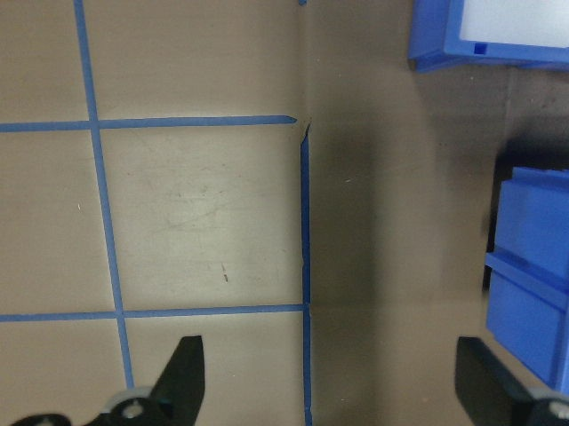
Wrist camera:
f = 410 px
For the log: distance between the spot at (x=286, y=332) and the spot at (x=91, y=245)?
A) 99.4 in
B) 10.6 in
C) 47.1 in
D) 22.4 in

B

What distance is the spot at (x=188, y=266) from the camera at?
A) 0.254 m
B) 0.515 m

B

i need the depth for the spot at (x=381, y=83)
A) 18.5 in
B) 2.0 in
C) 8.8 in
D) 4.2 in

A

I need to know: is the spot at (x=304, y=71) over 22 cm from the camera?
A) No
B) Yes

B

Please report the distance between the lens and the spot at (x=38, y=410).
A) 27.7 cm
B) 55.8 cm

B

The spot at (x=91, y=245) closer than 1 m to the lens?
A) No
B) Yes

B

